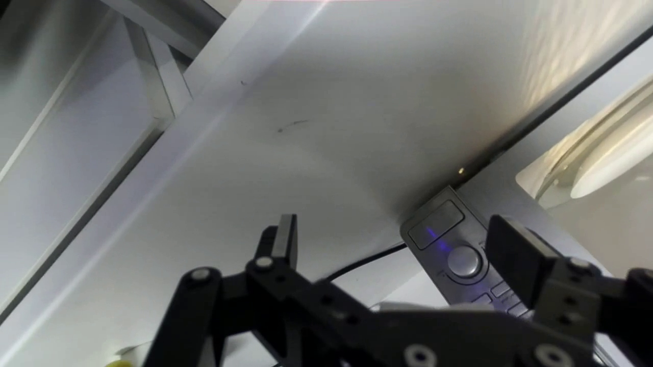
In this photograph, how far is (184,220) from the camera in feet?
0.815

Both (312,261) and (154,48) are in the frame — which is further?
(312,261)

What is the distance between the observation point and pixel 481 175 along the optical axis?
39.6 centimetres

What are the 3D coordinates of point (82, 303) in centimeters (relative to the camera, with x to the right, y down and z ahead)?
(-17.9, 9.0, 26.2)

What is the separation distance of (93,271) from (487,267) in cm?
33.5

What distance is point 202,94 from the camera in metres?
0.205

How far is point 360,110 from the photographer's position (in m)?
0.248

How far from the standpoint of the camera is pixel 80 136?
0.992ft

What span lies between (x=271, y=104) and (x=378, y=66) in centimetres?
7.4

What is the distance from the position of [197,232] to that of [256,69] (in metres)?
0.136

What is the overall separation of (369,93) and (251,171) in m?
0.098

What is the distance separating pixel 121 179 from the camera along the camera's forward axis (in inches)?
10.14

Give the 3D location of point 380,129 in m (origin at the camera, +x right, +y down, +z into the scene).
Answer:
(0.046, -0.042, 0.274)

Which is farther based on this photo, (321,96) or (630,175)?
(630,175)

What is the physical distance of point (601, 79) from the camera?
0.361 meters

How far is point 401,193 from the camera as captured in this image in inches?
14.94

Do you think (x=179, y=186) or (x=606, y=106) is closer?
(x=179, y=186)
